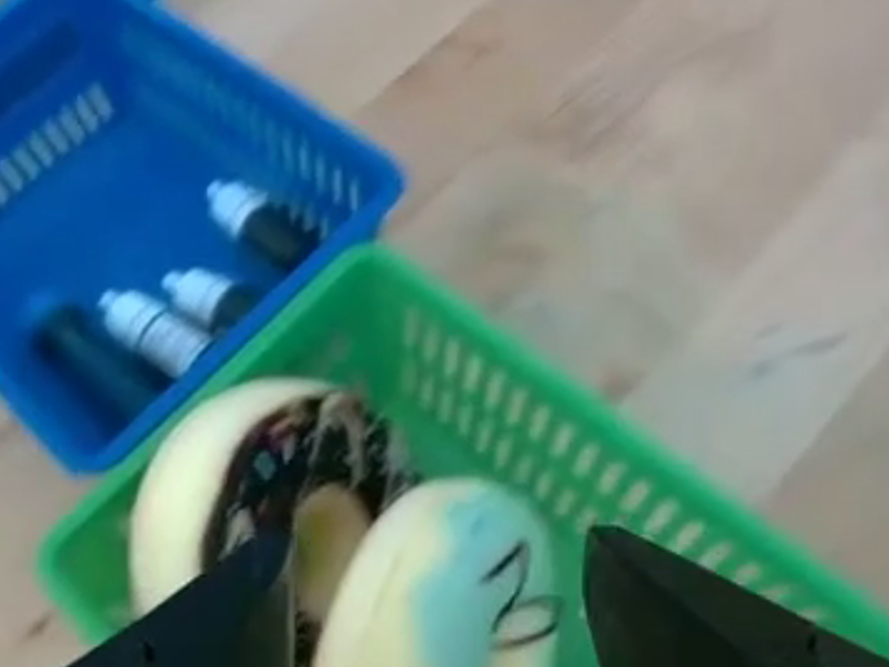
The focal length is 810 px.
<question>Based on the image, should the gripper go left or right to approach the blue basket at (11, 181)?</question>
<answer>left</answer>
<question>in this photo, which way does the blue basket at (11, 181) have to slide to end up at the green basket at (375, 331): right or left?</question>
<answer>right</answer>
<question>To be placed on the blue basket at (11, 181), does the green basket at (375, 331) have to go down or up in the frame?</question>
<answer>up</answer>
